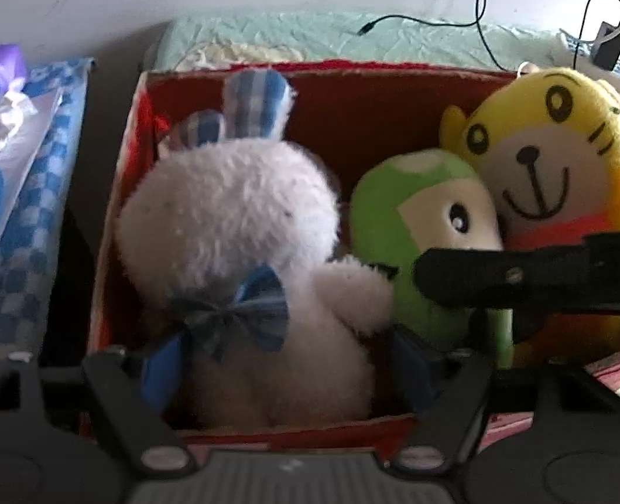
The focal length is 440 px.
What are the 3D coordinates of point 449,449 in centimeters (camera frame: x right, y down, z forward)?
(2.3, 3.3, 6.5)

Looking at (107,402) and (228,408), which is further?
(228,408)

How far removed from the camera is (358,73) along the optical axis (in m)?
0.233

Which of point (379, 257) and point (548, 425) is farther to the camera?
point (379, 257)

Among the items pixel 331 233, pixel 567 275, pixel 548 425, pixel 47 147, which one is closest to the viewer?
pixel 548 425

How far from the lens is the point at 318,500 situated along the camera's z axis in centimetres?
5.4

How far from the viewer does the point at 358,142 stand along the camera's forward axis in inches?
10.59

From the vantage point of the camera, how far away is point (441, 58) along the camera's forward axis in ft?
1.685

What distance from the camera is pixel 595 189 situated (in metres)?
0.187

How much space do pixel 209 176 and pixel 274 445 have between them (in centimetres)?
8.7

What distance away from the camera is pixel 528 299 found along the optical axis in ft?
0.384

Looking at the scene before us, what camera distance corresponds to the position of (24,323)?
273 millimetres

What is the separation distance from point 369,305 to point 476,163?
0.128m

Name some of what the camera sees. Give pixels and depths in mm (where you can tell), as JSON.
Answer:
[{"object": "yellow tiger plush", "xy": [551, 152], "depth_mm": 196}, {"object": "green-capped plush", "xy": [404, 211], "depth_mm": 186}, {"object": "green sheet", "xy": [340, 35], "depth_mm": 525}, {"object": "blue checked cloth", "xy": [47, 211], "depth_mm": 341}, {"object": "white bunny", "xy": [235, 222], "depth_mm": 134}, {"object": "red cardboard box", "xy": [123, 211]}]

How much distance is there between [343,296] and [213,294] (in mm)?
43

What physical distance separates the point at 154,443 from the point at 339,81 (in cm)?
21.8

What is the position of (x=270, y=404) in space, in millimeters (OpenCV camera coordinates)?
(-13, 50, 137)

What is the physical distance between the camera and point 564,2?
582mm
